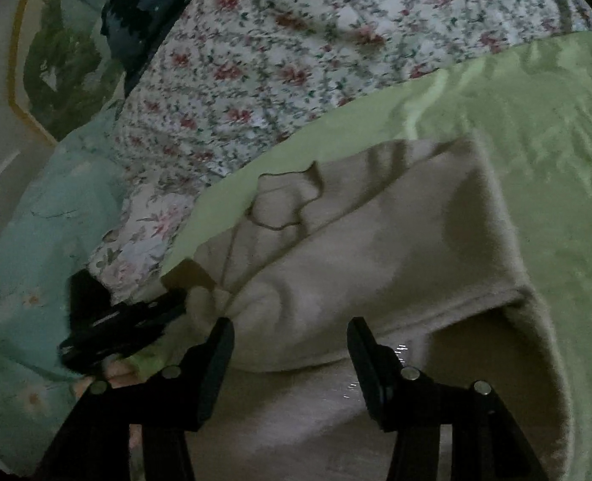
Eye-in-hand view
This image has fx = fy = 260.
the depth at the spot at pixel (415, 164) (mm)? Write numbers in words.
Two hundred thirty-one millimetres
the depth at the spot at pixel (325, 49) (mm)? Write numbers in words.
Three hundred seventeen millimetres
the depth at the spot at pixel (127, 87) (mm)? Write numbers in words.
Four hundred fifty-eight millimetres
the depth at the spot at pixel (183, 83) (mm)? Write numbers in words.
Three hundred ninety-eight millimetres
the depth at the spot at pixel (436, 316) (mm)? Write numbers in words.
One hundred thirty-four millimetres
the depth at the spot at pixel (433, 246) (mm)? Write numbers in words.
One hundred eighty-one millimetres
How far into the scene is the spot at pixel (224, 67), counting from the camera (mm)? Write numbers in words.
Three hundred sixty millimetres
